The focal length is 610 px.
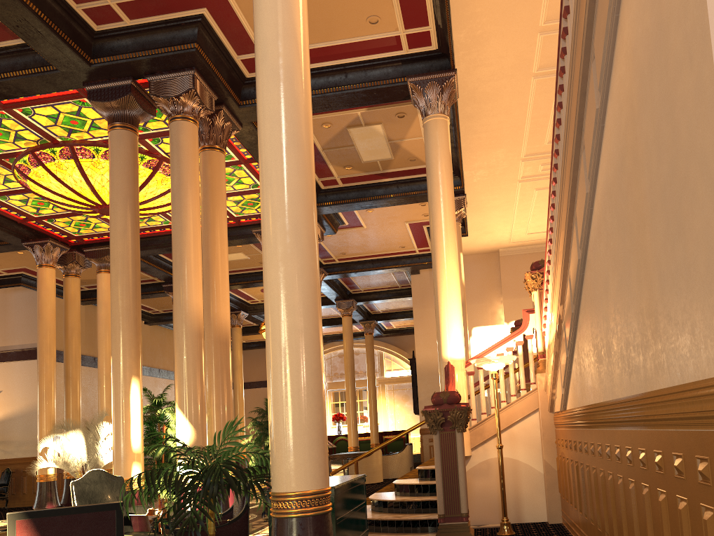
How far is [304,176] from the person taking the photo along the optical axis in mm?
3976

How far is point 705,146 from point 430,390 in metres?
15.6

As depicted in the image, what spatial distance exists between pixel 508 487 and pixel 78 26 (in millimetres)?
7496

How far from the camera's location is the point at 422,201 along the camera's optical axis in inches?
503

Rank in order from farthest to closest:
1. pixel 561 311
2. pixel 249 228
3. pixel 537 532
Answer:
pixel 249 228, pixel 537 532, pixel 561 311

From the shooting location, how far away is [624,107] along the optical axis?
341 centimetres

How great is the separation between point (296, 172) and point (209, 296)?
16.2ft

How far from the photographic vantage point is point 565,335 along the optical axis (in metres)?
5.80

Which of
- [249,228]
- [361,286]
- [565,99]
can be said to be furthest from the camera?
[361,286]

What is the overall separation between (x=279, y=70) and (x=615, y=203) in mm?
2240

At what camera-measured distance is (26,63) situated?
833 cm

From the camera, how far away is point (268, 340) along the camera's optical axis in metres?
3.74

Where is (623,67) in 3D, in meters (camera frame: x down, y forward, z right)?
(-1.06, 3.41, 1.42)

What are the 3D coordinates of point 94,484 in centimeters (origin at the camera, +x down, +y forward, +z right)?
(208, 580, -250)

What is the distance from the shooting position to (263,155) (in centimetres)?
403

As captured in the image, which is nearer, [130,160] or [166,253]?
[130,160]

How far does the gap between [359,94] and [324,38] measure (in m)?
0.93

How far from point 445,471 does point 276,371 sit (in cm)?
274

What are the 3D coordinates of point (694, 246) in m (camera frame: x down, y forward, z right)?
(-0.09, 2.38, 1.34)

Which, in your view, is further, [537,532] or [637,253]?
[537,532]

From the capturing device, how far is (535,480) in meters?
7.14

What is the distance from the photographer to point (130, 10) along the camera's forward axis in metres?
7.74

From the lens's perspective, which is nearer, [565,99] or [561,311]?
[565,99]
